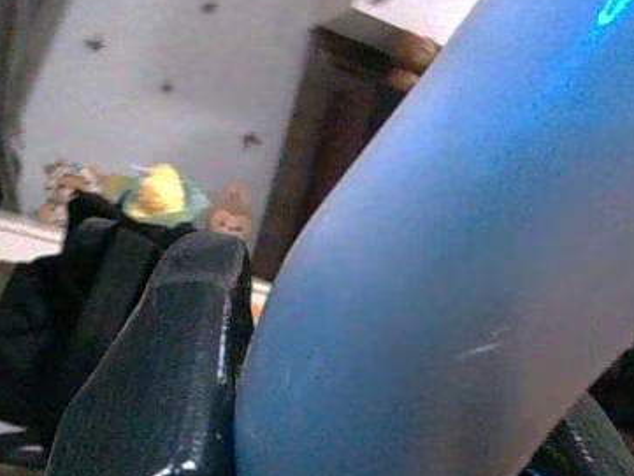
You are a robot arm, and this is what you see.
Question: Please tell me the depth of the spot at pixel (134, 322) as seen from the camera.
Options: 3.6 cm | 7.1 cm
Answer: 7.1 cm

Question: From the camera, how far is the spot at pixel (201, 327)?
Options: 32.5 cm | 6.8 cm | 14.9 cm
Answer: 6.8 cm

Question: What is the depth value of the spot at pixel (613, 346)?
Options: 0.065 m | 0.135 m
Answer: 0.065 m

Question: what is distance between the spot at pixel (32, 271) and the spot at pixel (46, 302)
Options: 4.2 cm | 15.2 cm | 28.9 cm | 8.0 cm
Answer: 4.2 cm

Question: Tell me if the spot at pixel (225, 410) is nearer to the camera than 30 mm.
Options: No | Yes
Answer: No

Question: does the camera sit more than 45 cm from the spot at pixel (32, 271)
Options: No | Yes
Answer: Yes

